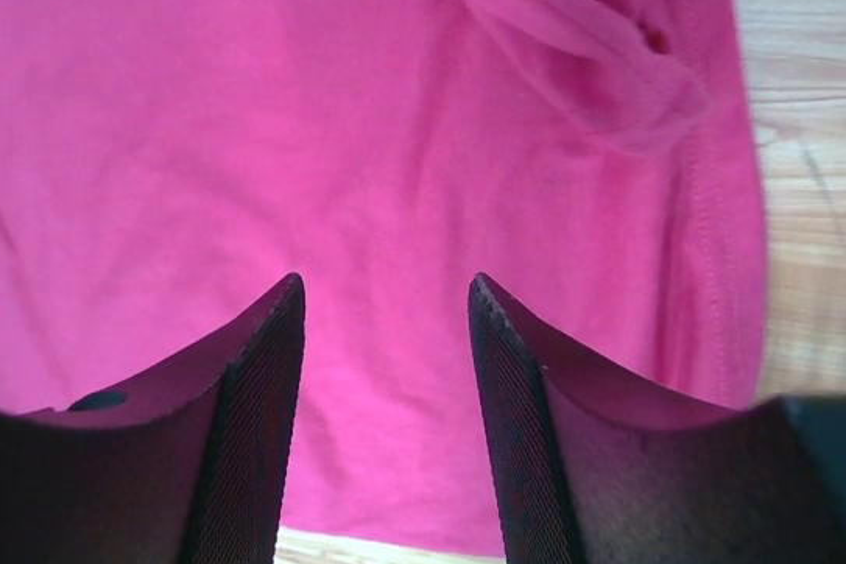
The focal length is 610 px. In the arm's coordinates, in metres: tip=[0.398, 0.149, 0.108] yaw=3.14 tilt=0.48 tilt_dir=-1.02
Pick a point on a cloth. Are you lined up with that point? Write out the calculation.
Cloth: at (387, 66)
Spot straight below the gripper: (452, 155)
Error right in the image ~ -0.025 m
Error up in the image ~ 0.032 m
Image right, in the arm's axes = (cos(yaw), sin(yaw)) = (cos(3.14), sin(3.14)) = (-1.000, 0.002)
Image up, in the arm's axes = (-sin(yaw), cos(yaw)) = (-0.002, -1.000)
Move = error right * image right + error up * image up = -0.025 * (-1.000, 0.002) + 0.032 * (-0.002, -1.000) = (0.025, -0.032) m
Goal = tip + move = (0.398, 0.149) + (0.025, -0.032) = (0.423, 0.117) m
Distance to move = sqrt(0.025**2 + (-0.032)**2) = 0.041 m
Lined up (within 0.02 m)? 0.041 >= 0.02, so no
